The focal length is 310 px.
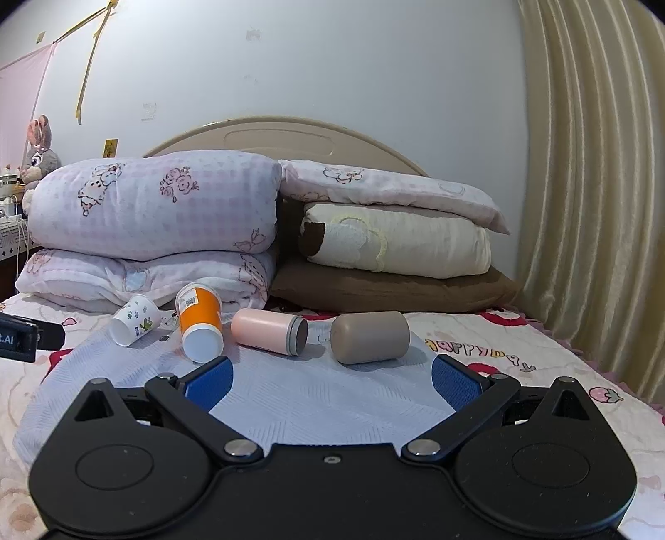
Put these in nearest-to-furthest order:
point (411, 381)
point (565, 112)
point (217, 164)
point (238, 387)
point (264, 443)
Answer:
point (264, 443)
point (238, 387)
point (411, 381)
point (217, 164)
point (565, 112)

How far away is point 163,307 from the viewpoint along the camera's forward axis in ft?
1.806

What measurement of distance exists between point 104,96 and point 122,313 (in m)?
1.250

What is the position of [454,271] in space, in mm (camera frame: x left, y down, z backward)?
(-307, -46, -728)

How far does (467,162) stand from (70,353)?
1.408 m

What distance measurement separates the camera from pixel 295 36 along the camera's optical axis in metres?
0.943

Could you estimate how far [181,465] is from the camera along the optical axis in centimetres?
4.7

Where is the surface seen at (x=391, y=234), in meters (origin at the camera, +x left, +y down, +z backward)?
(-0.136, -0.124, -0.682)

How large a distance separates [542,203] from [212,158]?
1.187 m

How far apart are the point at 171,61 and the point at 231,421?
4.551 feet

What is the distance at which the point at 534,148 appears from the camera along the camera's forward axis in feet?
3.470

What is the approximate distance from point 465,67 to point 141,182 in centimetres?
134.7

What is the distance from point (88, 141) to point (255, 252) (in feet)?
3.769

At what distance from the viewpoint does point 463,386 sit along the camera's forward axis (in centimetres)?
9.8

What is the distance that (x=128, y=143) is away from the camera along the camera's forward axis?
3.278 ft

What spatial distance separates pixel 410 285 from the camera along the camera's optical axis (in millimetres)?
725

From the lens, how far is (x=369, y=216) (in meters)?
0.683

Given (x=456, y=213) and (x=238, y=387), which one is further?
(x=456, y=213)

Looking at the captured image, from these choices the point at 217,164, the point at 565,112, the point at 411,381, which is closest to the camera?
the point at 411,381

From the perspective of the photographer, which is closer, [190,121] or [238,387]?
[238,387]

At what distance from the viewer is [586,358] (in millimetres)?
756

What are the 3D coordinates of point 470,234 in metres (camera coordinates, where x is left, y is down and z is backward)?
(-0.350, -0.139, -0.713)

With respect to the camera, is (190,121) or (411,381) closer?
(411,381)
